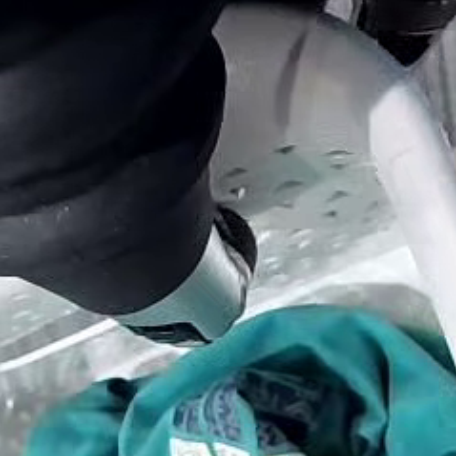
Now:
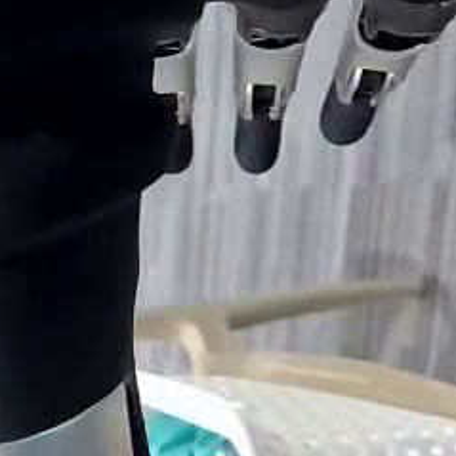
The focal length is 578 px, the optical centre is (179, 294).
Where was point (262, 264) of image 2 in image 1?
hidden
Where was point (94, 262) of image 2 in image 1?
on the gripper
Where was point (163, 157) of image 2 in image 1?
on the gripper
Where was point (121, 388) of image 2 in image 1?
on the gripper
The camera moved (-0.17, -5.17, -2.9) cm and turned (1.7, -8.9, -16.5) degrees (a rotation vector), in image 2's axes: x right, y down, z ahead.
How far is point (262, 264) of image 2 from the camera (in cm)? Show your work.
Match in image 1: hidden, so can't triangulate
Depth ≈ 106.7 cm
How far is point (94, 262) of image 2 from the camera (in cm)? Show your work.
Match in image 1: it moves with the camera, so can't triangulate
Depth ≈ 6.6 cm
